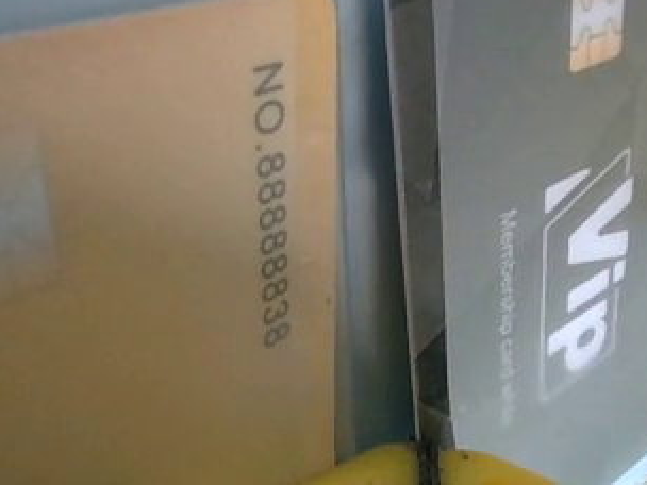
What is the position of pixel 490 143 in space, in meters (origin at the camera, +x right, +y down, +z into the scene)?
(0.016, -0.009, 0.078)

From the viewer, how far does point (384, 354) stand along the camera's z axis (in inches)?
3.25

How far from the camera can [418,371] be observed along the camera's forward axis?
84 millimetres

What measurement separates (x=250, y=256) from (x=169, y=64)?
0.017 metres

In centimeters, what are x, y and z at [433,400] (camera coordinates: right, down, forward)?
(1.2, 1.6, 8.7)

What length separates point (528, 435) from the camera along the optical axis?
102mm

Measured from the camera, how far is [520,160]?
0.268 ft

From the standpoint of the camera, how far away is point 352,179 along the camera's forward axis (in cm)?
7.1

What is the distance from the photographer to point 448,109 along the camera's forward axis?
0.073 metres

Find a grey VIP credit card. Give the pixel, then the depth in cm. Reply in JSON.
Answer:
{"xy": [579, 179], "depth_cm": 8.9}

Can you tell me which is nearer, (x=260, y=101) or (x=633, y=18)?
(x=260, y=101)

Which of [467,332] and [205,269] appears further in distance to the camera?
[467,332]

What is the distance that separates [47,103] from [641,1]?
0.061 m

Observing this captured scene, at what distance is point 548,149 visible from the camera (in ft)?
0.274

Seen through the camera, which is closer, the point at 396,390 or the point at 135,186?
the point at 135,186

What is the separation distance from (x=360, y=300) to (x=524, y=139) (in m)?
0.023

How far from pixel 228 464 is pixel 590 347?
0.051 metres

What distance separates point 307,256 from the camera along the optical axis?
0.070 metres

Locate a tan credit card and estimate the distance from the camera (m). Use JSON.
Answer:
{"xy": [37, 307], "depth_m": 0.058}
